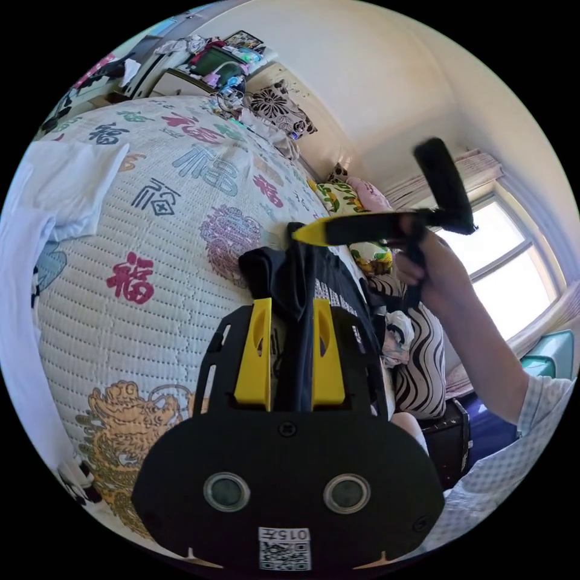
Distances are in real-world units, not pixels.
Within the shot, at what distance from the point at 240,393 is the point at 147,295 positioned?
159 mm

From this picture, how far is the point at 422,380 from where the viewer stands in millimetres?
687

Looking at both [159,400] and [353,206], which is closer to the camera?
[159,400]

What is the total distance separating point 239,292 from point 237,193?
257 mm

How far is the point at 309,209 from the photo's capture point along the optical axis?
811 millimetres

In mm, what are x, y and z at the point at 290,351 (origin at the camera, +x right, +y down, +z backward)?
(-3, 83, -250)

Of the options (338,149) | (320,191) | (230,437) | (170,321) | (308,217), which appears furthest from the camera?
(338,149)

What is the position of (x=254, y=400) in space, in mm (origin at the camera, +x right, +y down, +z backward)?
(-16, 42, -61)

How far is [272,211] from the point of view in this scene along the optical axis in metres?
0.451

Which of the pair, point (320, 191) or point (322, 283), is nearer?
point (322, 283)

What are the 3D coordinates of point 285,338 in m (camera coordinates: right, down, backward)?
(-0.011, 0.069, -0.276)

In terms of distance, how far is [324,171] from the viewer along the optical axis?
187.0 centimetres

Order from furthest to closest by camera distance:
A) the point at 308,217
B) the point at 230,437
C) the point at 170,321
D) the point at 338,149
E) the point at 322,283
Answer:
the point at 338,149
the point at 308,217
the point at 322,283
the point at 170,321
the point at 230,437

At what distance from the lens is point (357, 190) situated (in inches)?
60.25

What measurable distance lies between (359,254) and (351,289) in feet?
2.127

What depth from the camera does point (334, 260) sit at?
70.2 cm

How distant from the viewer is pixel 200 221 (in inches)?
9.09

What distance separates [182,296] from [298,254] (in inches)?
9.34

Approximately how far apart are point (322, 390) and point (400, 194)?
2.590 meters

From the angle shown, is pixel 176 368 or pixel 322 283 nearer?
pixel 176 368

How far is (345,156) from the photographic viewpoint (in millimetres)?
1734

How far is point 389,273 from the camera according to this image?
4.968 ft

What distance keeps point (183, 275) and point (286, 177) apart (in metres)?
0.846
